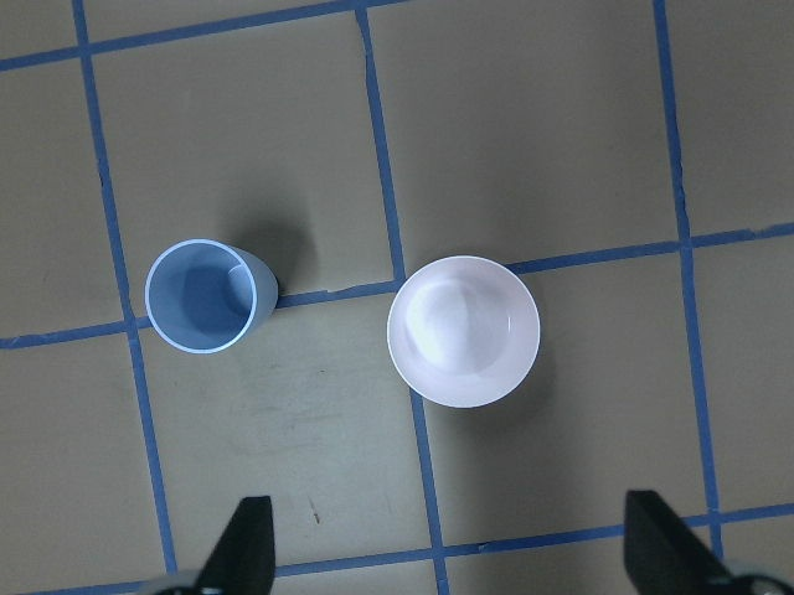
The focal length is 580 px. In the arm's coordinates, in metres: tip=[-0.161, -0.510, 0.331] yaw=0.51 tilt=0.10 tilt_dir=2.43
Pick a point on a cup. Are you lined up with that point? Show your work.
Cup: pixel (211, 291)
Spot straight below the gripper: (432, 359)
Gap right in the picture ≈ -0.187 m
Gap up in the picture ≈ 0.062 m
Picture right, in the arm's axes = (cos(yaw), sin(yaw)) = (cos(0.51), sin(0.51)) = (0.873, 0.488)
Picture up, in the arm's axes = (-sin(yaw), cos(yaw)) = (-0.488, 0.873)
Move = gap right · picture right + gap up · picture up = -0.187 · (0.873, 0.488) + 0.062 · (-0.488, 0.873) = (-0.194, -0.037) m
Target = tip + move = (-0.161, -0.510) + (-0.194, -0.037) = (-0.355, -0.547) m
Distance to move = √((-0.194)² + (-0.037)²) = 0.197 m
Lined up (within 0.02 m)? 0.197 ≥ 0.02, so no
